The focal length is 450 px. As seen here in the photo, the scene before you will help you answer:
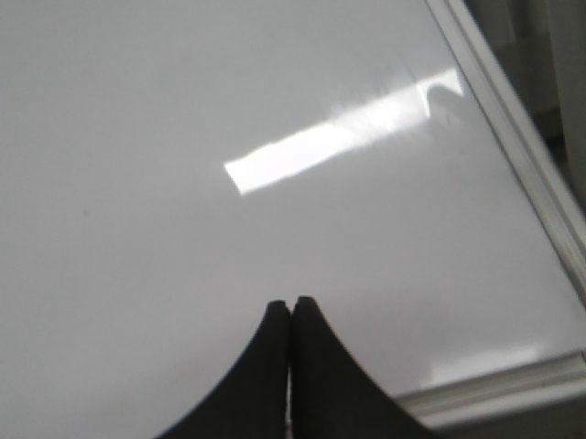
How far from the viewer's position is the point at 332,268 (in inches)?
9.30

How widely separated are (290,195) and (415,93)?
9.2 cm

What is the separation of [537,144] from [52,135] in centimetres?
29.8

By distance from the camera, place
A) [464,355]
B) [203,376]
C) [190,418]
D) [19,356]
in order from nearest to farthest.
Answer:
[190,418]
[464,355]
[203,376]
[19,356]

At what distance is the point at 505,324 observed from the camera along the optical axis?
209 mm

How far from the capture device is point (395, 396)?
21.0 cm

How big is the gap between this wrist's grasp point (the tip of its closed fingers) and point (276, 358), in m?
0.03

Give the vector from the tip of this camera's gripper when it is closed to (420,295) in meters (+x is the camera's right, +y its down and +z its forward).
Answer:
(0.061, 0.011, 0.105)

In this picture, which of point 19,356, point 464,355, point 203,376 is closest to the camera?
point 464,355

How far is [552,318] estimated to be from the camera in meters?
0.21

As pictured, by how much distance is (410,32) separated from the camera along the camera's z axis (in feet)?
0.89

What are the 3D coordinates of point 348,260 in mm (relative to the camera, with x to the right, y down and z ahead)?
(27, 26, 236)

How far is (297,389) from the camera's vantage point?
0.277 feet

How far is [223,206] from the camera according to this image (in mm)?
259

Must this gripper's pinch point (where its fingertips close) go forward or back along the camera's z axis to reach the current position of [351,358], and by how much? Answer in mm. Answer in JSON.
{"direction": "back", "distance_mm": 33}

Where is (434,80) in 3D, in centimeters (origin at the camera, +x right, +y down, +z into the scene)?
(7.9, -7.4, 25.7)

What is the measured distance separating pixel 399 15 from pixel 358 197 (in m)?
0.12

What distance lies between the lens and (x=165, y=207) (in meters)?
0.27

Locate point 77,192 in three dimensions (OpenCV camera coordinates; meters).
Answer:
(-0.138, -0.011, 0.285)

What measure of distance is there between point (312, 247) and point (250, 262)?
3.6 cm

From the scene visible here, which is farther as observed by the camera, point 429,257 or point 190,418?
point 429,257

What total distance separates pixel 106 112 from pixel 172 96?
0.155ft

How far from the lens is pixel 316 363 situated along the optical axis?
82mm

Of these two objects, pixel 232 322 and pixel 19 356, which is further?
pixel 19 356

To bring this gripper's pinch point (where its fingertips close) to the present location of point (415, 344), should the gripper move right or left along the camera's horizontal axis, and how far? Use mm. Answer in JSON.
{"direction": "right", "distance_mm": 56}

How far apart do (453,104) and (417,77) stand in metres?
0.03

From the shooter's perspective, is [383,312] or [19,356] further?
[19,356]
